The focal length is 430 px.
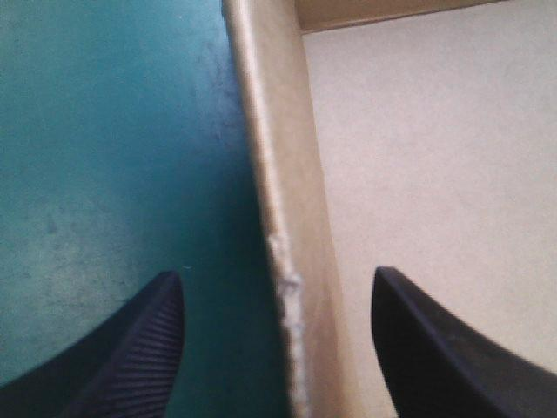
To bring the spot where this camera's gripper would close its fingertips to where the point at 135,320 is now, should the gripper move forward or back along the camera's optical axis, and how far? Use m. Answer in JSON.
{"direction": "back", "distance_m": 0.032}

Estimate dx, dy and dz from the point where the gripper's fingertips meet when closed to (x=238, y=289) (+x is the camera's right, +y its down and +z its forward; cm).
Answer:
(-1.7, 1.2, 6.5)

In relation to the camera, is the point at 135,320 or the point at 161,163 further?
the point at 161,163

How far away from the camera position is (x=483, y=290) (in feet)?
0.602

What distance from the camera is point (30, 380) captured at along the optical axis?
0.069 metres

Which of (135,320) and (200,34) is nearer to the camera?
(135,320)

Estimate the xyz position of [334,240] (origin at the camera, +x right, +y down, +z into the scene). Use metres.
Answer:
(0.026, 0.023, 0.184)

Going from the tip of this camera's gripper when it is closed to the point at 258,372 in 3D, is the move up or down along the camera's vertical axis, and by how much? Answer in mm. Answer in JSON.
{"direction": "down", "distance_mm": 49}

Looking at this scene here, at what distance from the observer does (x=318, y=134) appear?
0.594 ft

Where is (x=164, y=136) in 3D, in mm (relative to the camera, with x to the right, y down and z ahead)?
(-46, -21, 180)

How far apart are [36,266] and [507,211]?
7.80 inches

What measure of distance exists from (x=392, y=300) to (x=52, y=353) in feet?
0.503

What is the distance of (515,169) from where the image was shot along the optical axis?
0.597 feet

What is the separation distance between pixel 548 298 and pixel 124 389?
178 millimetres

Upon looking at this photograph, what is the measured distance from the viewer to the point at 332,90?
0.594 feet

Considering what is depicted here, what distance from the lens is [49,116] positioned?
6.98 inches

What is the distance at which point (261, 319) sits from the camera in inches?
7.34

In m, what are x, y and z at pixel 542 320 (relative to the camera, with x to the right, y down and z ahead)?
(0.113, 0.056, 0.184)

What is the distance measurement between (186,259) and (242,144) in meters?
0.054

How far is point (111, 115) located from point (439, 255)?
0.488ft

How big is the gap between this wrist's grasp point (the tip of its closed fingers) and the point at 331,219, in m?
0.069

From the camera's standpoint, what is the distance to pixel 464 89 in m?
0.180

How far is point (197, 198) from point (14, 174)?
7.5 centimetres

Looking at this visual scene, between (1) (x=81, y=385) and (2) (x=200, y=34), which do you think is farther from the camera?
(2) (x=200, y=34)

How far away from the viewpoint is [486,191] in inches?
7.17
